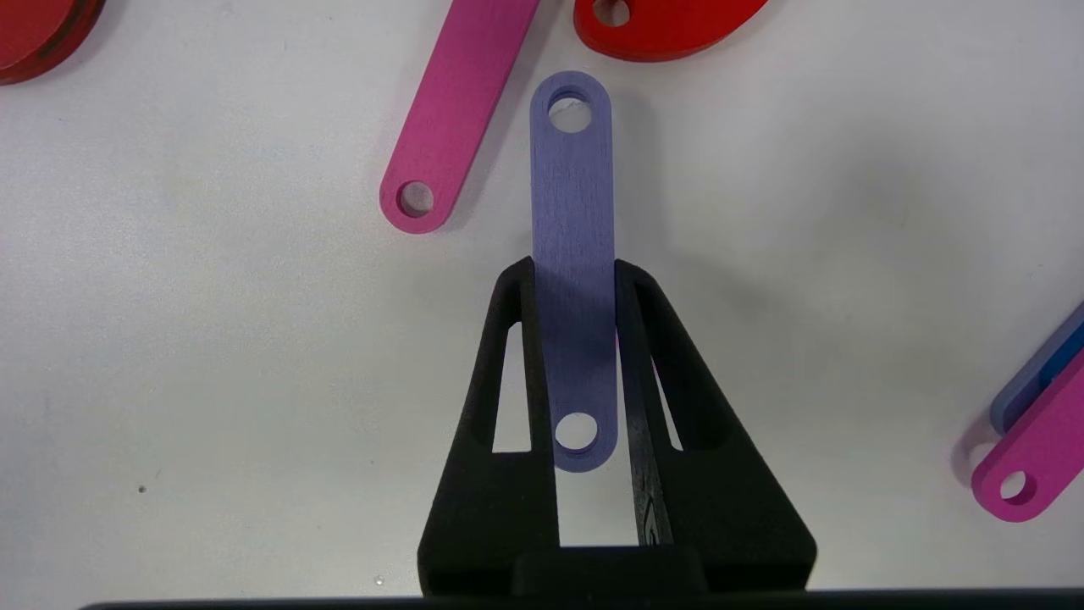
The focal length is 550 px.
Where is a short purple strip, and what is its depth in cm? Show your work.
Pixel: (572, 255)
Edges: (570, 71), (577, 472)
Apparent span = √((577 - 570)² + (472 - 71)²) = 401 px
Actual span ≈ 8.6 cm
Depth = focal length · actual span / apparent span = 550 · 8.6 / 401 = 11.8 cm
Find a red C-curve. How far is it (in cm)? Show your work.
Pixel: (660, 26)
Edges: (576, 31), (734, 31)
Apparent span = 734 - 576 = 158 px
Actual span ≈ 3.7 cm
Depth = focal length · actual span / apparent span = 550 · 3.7 / 158 = 12.9 cm
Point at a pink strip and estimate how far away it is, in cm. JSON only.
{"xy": [457, 111], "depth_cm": 12.9}
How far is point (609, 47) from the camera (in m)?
0.129
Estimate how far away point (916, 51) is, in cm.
13.6
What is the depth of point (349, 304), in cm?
14.2
